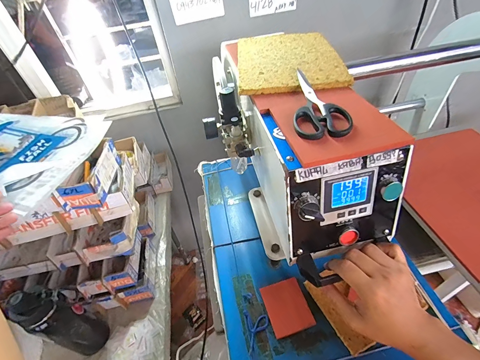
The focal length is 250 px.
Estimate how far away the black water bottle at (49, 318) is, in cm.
54.8
